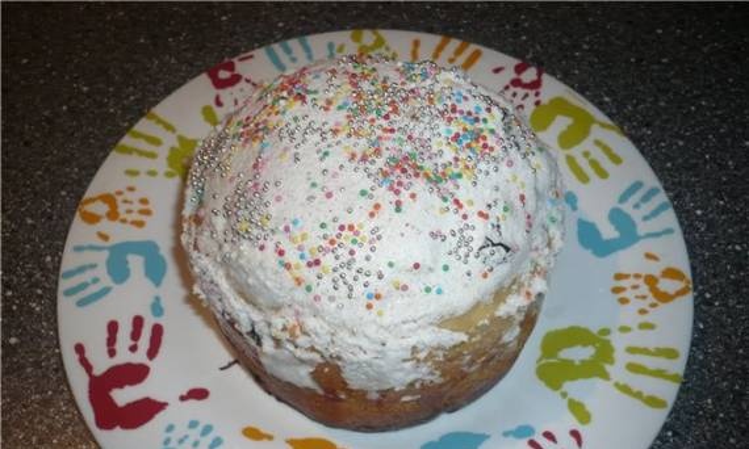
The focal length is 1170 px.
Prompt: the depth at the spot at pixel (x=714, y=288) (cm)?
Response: Around 55.9 cm.

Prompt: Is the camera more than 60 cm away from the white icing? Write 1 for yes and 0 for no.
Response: 0

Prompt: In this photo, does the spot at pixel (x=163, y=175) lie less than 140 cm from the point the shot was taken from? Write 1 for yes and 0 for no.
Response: 1

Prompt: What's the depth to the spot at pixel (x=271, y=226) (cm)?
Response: Around 44.9 cm.

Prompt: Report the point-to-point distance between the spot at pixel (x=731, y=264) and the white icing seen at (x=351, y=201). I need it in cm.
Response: Around 21.9 cm.

